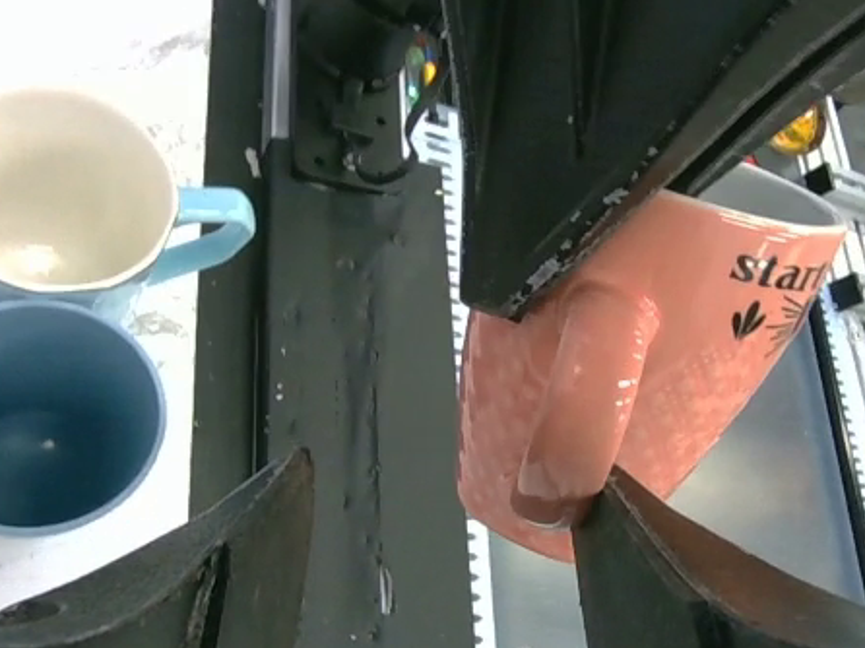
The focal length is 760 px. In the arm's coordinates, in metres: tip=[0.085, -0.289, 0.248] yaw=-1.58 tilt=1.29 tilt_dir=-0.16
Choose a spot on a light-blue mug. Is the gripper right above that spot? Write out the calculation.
Light-blue mug: pixel (51, 198)
Spot straight below the gripper: (439, 462)
Error right in the image ≈ -0.092 m
Error up in the image ≈ 0.148 m
Image right, in the arm's axes = (cos(yaw), sin(yaw)) = (cos(-1.58), sin(-1.58)) = (-0.009, -1.000)
Image up, in the arm's axes = (-sin(yaw), cos(yaw)) = (1.000, -0.009)
Move = error right × image right + error up × image up = -0.092 × (-0.009, -1.000) + 0.148 × (1.000, -0.009) = (0.149, 0.091) m
Goal = tip + move = (0.085, -0.289) + (0.149, 0.091) = (0.234, -0.198) m
Distance to move = √(0.149² + 0.091²) = 0.175 m
Lined up (within 0.02 m)? 0.175 ≥ 0.02, so no
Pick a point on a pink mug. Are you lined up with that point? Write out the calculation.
Pink mug: pixel (644, 354)
Spot straight below the gripper: (439, 462)
Error right in the image ≈ 0.016 m
Error up in the image ≈ 0.009 m
Image right, in the arm's axes = (cos(yaw), sin(yaw)) = (cos(-1.58), sin(-1.58)) = (-0.009, -1.000)
Image up, in the arm's axes = (-sin(yaw), cos(yaw)) = (1.000, -0.009)
Move = error right × image right + error up × image up = 0.016 × (-0.009, -1.000) + 0.009 × (1.000, -0.009) = (0.009, -0.016) m
Goal = tip + move = (0.085, -0.289) + (0.009, -0.016) = (0.094, -0.305) m
Distance to move = √(0.009² + (-0.016)²) = 0.018 m
Lined up (within 0.02 m)? 0.018 < 0.02, so yes
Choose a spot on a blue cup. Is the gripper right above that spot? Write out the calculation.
Blue cup: pixel (30, 408)
Spot straight below the gripper: (439, 462)
Error right in the image ≈ -0.087 m
Error up in the image ≈ 0.067 m
Image right, in the arm's axes = (cos(yaw), sin(yaw)) = (cos(-1.58), sin(-1.58)) = (-0.009, -1.000)
Image up, in the arm's axes = (-sin(yaw), cos(yaw)) = (1.000, -0.009)
Move = error right × image right + error up × image up = -0.087 × (-0.009, -1.000) + 0.067 × (1.000, -0.009) = (0.068, 0.086) m
Goal = tip + move = (0.085, -0.289) + (0.068, 0.086) = (0.153, -0.203) m
Distance to move = √(0.068² + 0.086²) = 0.110 m
Lined up (within 0.02 m)? 0.110 ≥ 0.02, so no
